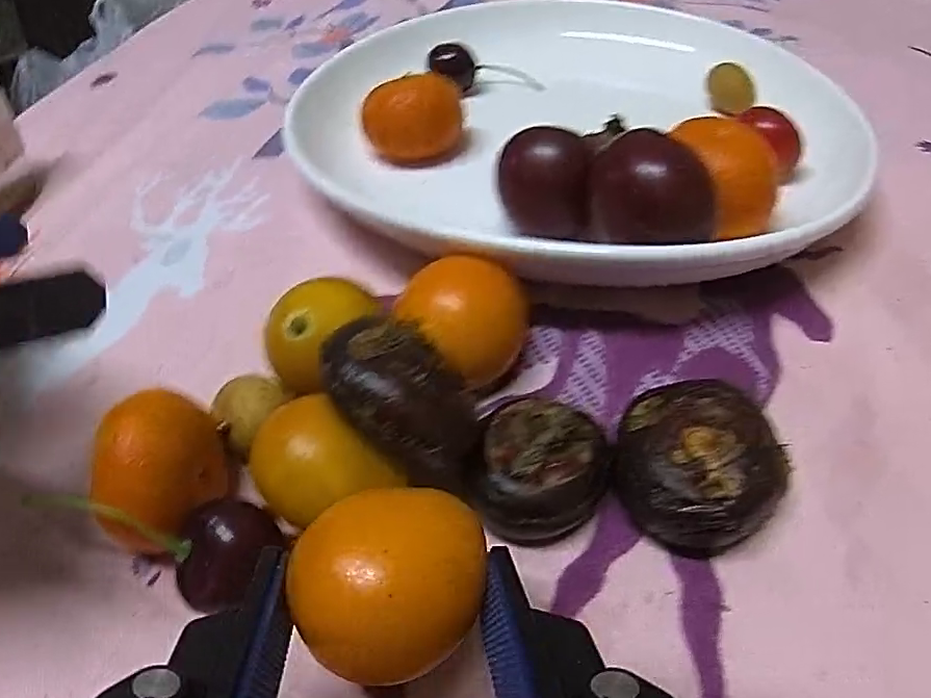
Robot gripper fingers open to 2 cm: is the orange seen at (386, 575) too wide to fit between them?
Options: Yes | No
Yes
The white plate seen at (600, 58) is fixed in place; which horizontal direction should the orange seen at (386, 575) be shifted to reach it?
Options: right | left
right
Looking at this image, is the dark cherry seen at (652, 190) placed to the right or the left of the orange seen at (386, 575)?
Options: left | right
right
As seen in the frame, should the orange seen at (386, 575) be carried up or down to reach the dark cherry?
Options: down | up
up
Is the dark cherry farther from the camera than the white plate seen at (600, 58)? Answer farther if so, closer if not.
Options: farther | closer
closer
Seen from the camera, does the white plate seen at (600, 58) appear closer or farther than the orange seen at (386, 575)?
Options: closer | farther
farther
